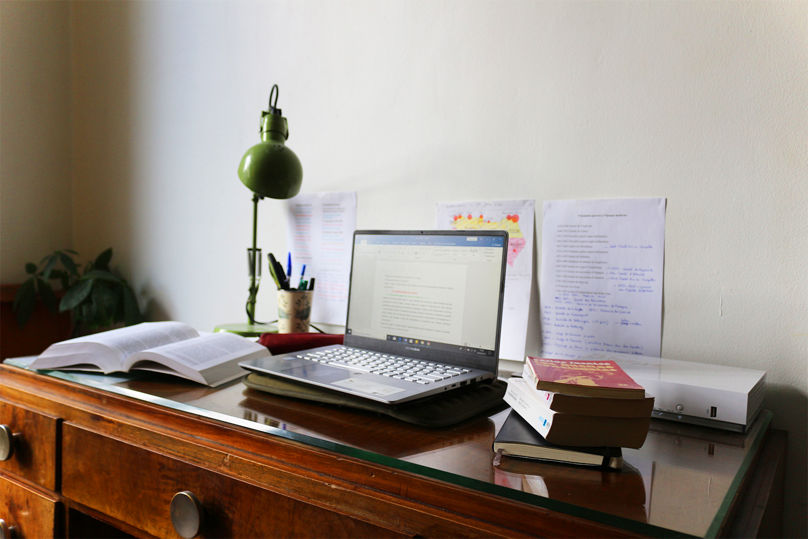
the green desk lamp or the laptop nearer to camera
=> The laptop is nearer.
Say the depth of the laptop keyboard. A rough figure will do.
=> Somewhere near 92 cm.
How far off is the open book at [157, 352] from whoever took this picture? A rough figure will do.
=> Its depth is about 94 cm.
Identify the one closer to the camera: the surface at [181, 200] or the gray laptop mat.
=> The gray laptop mat is in front.
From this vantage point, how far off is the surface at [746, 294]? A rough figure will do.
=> 93 cm or so.
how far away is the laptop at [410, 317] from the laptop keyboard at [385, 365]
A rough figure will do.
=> The distance is about 11 cm.
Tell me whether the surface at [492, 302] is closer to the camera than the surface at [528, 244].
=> yes
